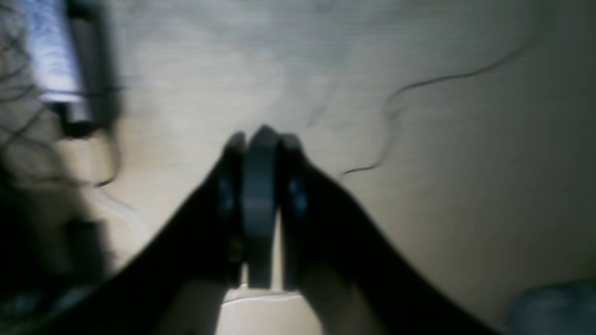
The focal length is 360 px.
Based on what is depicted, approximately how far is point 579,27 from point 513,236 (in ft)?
0.804

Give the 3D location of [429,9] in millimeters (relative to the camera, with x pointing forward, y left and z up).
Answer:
(302, -103, 125)

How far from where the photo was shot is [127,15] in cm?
25.0

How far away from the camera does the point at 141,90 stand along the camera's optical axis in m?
0.276

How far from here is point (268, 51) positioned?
0.938ft

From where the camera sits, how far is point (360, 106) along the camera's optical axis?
0.329 metres

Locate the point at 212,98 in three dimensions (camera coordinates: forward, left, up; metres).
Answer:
(0.293, 0.070, 0.056)

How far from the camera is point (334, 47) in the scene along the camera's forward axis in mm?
298

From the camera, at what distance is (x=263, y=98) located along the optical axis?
30.4 centimetres

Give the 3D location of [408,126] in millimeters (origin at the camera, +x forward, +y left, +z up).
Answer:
(351, -102, 38)

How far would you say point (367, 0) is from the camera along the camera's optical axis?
0.286m

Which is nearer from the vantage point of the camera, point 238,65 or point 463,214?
point 238,65

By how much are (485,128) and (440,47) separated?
104mm

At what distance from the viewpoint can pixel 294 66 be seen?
0.297m

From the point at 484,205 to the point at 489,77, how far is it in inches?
6.05

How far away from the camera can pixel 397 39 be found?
308 mm

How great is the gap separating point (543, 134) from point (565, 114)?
0.084 feet

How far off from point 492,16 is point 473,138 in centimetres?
11.3

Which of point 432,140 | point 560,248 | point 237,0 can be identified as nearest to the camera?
point 237,0

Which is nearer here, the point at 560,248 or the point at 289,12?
the point at 289,12

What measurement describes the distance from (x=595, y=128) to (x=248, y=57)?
374mm

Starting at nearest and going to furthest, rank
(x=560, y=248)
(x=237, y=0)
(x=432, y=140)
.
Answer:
(x=237, y=0)
(x=432, y=140)
(x=560, y=248)
